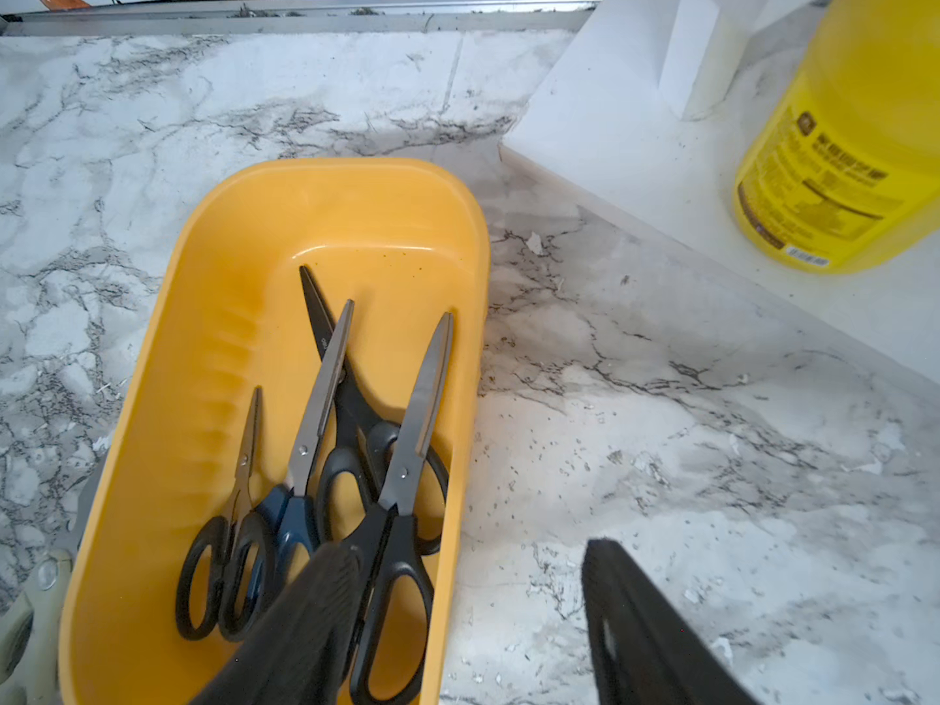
Q1. Relative to the smaller dark-handled scissors seen at (x=233, y=532), tell me if the yellow plastic bottle seen at (x=929, y=103) is right or left in the image.
A1. Right

Q2. Going by the picture alone, is the yellow plastic bottle seen at (x=929, y=103) up or down from the smaller dark-handled scissors seen at (x=233, y=532)? One word.
A2. Up

Q3. Thinking about the smaller dark-handled scissors seen at (x=233, y=532), would the yellow plastic bottle seen at (x=929, y=103) need to go farther away from the camera or closer to the camera to end up in the same spot?
A3. Farther

